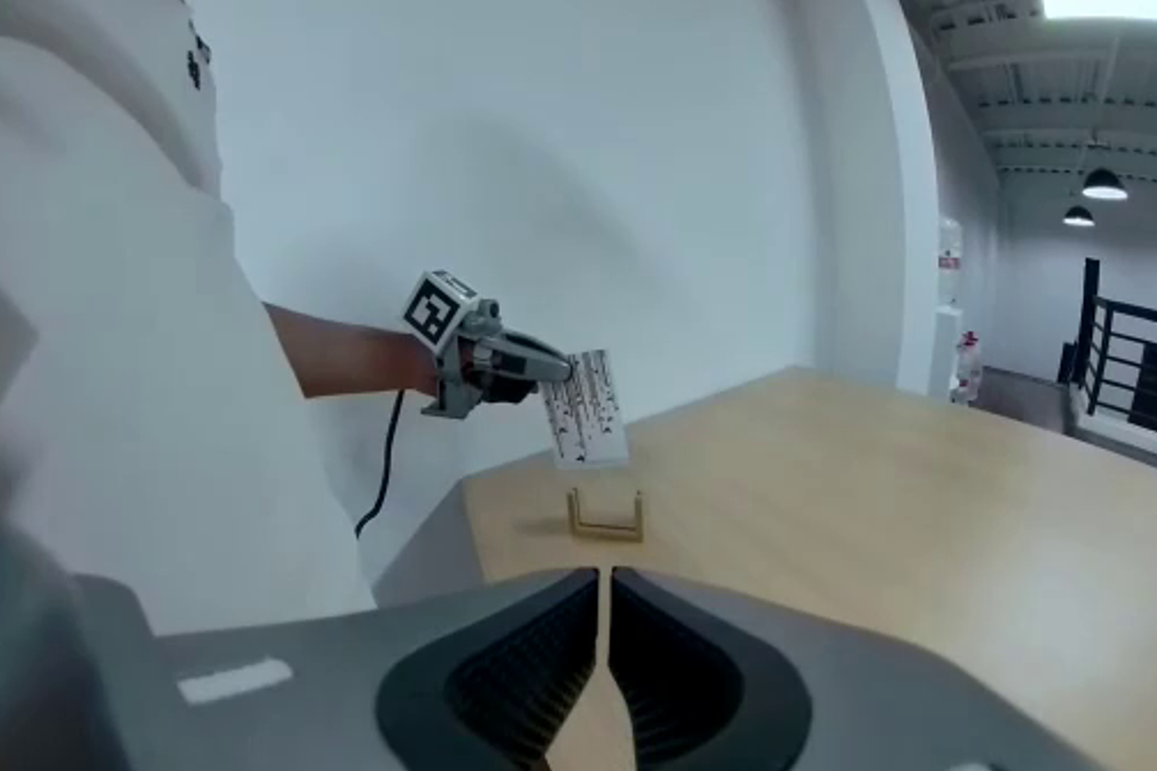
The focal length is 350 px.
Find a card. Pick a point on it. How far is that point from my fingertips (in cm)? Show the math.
Where the fingertips would meet: pixel (581, 562), depth: about 10.7 cm
Card: pixel (587, 426), depth: about 39.9 cm
Ahead = object depth - fingertip depth = 39.9 - 10.7 = 29.2 cm
Right of the fingertips: about -1.1 cm
Down from the fingertips: about -2.1 cm
Distance = sqrt(ahead^2 + right^2 + down^2) = sqrt(29.2^2 + (-1.1)^2 + (-2.1)^2) = 29.3 cm
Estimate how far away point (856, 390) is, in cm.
78.2
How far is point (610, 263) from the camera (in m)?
0.663
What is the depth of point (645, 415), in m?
0.787
